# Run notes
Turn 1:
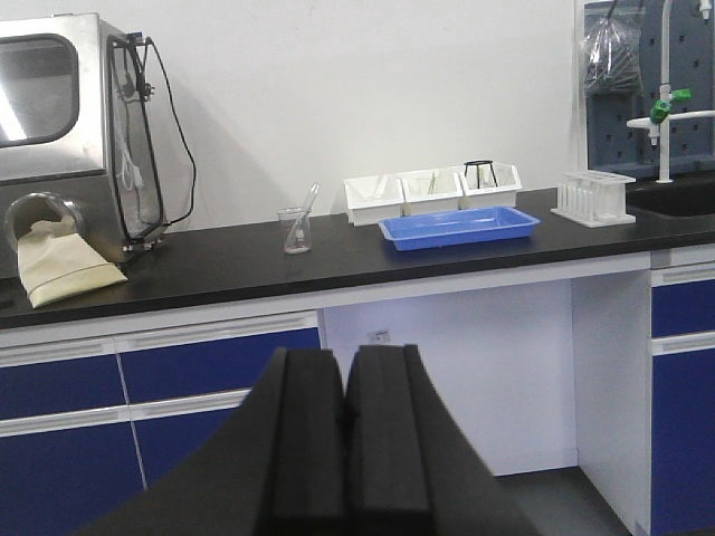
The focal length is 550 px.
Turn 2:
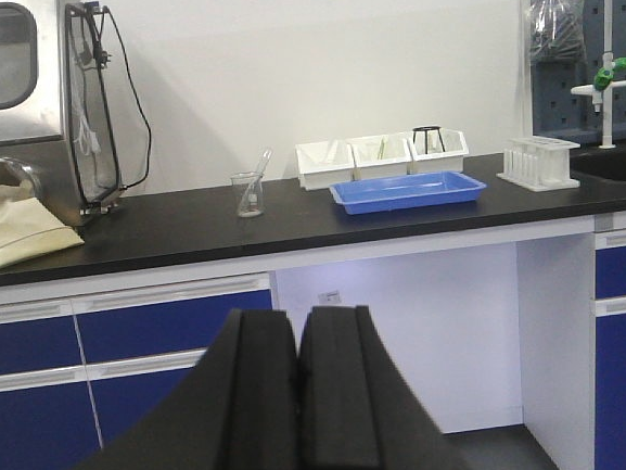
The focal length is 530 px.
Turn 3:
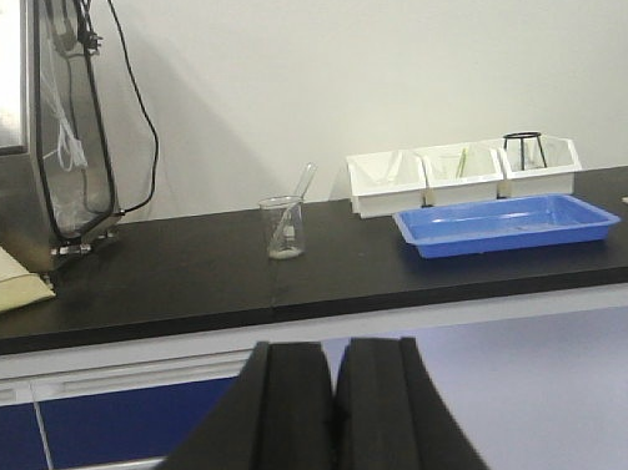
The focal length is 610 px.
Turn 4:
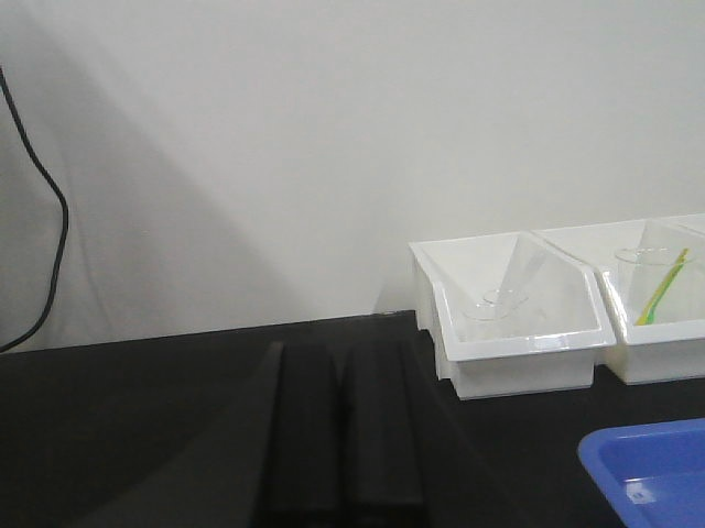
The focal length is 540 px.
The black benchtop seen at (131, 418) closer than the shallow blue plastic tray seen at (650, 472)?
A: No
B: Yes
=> A
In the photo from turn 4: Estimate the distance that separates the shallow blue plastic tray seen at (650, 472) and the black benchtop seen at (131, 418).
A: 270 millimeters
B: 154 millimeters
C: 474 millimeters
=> C
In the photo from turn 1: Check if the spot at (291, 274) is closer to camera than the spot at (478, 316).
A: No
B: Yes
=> B
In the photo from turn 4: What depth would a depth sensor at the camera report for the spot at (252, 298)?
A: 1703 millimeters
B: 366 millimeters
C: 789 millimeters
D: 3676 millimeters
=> C
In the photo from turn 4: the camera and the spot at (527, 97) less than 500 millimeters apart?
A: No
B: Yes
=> A
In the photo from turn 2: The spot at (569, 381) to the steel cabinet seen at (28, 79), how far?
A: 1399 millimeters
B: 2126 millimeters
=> A
